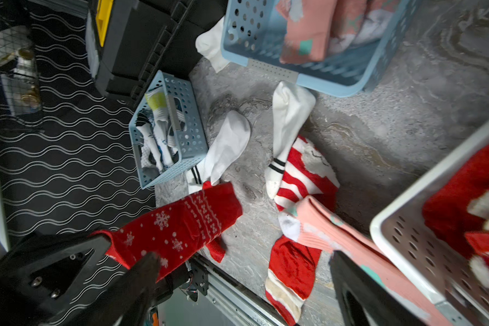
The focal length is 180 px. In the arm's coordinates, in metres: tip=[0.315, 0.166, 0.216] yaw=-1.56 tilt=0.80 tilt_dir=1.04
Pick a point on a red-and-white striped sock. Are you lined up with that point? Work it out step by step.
Red-and-white striped sock: pixel (310, 178)
Spot straight below the gripper: (349, 188)
Error right in the image ≈ -0.039 m
Error up in the image ≈ 0.013 m
Image right, in the arm's axes = (cos(yaw), sin(yaw)) = (cos(-1.56), sin(-1.56)) = (0.011, -1.000)
Image up, in the arm's axes = (-sin(yaw), cos(yaw)) = (1.000, 0.011)
Move = error right × image right + error up × image up = -0.039 × (0.011, -1.000) + 0.013 × (1.000, 0.011) = (0.013, 0.039) m
Goal = tip + move = (0.315, 0.166) + (0.013, 0.039) = (0.328, 0.205) m
Distance to move = √(0.013² + 0.039²) = 0.041 m
Lined up (within 0.02 m)? 0.041 ≥ 0.02, so no
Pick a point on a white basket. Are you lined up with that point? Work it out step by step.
White basket: pixel (431, 264)
Spot straight below the gripper: (349, 188)
Error right in the image ≈ 0.079 m
Error up in the image ≈ -0.042 m
Image right, in the arm's axes = (cos(yaw), sin(yaw)) = (cos(-1.56), sin(-1.56)) = (0.011, -1.000)
Image up, in the arm's axes = (-sin(yaw), cos(yaw)) = (1.000, 0.011)
Move = error right × image right + error up × image up = 0.079 × (0.011, -1.000) + (-0.042) × (1.000, 0.011) = (-0.041, -0.079) m
Goal = tip + move = (0.315, 0.166) + (-0.041, -0.079) = (0.274, 0.087) m
Distance to move = √((-0.041)² + (-0.079)²) = 0.089 m
Lined up (within 0.02 m)? 0.089 ≥ 0.02, so no
